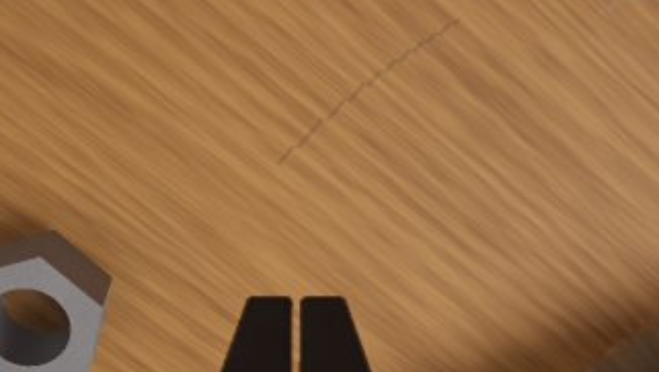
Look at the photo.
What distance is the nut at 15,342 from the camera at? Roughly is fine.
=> ~174 mm.
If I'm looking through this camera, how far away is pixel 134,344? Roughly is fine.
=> ~184 mm.
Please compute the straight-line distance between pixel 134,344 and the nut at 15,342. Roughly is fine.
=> ~24 mm.
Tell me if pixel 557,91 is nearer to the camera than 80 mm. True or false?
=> False.
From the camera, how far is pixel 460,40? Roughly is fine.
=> ~169 mm.
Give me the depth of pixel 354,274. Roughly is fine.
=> ~183 mm.
